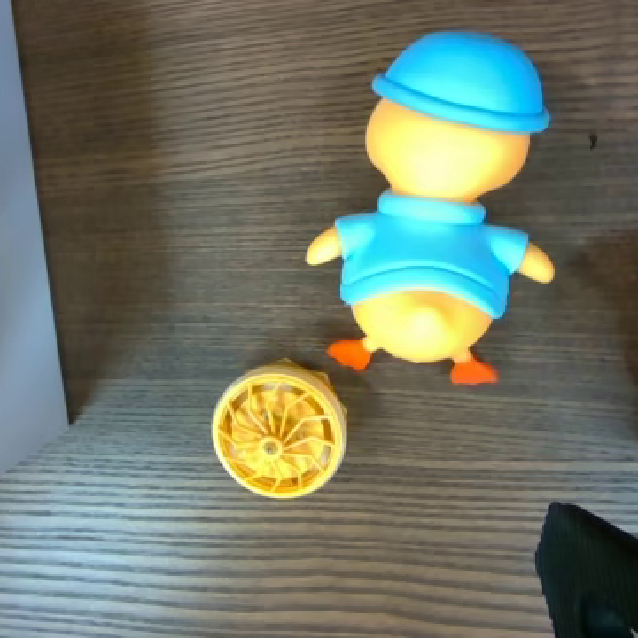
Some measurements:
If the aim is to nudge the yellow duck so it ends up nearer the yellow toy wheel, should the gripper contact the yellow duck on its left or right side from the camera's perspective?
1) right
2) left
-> 1
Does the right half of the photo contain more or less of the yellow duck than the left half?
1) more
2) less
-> 1
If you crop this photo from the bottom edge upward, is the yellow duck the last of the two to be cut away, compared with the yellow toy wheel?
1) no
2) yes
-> 2
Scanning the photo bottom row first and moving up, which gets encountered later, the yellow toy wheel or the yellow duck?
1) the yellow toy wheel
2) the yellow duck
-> 2
